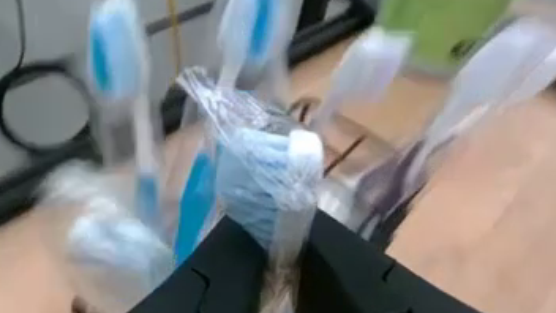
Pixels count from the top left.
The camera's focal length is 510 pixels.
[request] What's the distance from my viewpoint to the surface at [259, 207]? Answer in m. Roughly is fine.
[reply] Somewhere near 0.09 m.
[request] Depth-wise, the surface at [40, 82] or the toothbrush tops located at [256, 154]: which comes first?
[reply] I'd say the toothbrush tops located at [256, 154].
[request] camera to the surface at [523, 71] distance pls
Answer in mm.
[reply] The surface at [523, 71] sits about 166 mm away.
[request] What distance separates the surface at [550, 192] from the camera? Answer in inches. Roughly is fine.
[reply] 16 in, roughly.
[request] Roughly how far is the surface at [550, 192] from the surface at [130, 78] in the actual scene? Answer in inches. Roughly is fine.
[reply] Looks like 14 in.
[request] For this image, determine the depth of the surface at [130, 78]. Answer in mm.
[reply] 135 mm or so.
